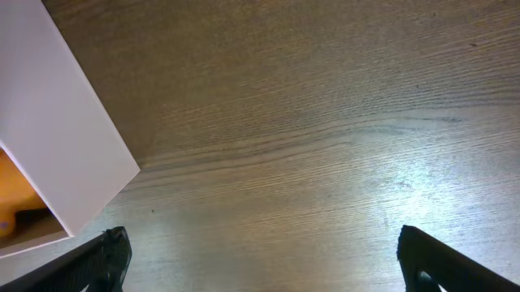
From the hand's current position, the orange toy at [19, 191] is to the left.
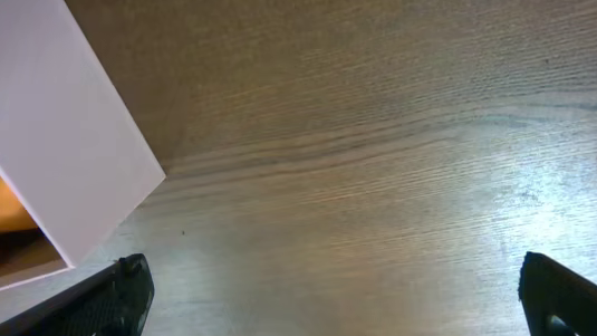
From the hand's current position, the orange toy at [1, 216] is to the left.
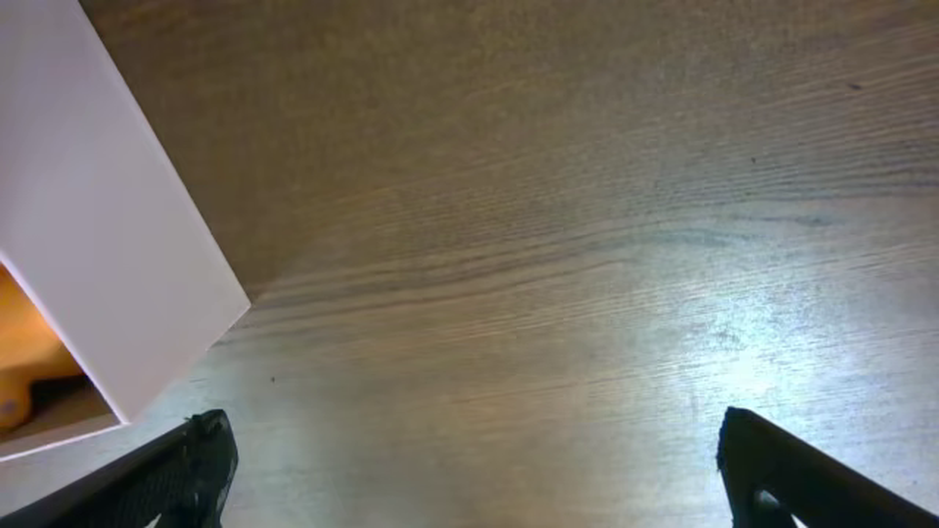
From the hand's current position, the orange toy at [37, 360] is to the left.
